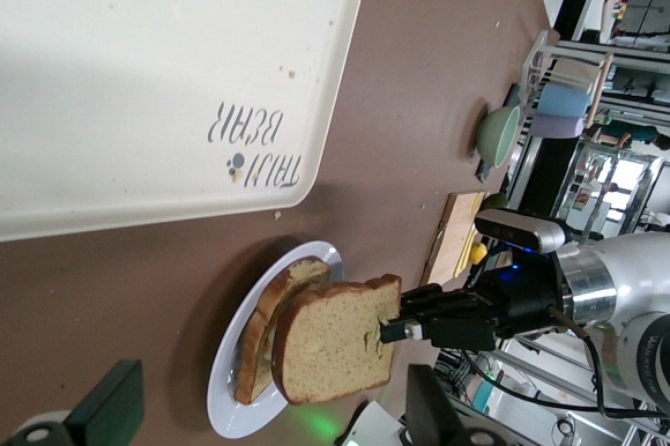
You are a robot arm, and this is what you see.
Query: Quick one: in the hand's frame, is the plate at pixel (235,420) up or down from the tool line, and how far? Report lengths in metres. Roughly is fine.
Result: down by 0.16
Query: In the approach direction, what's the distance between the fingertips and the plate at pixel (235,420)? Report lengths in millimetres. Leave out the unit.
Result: 261
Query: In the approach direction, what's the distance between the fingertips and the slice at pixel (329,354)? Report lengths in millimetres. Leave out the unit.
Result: 253
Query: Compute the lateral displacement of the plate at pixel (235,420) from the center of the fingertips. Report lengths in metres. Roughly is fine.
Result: left by 0.06
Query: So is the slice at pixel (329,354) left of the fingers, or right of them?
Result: right
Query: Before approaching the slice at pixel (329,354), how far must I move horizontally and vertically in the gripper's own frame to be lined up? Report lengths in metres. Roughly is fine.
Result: right by 0.03; down by 0.09
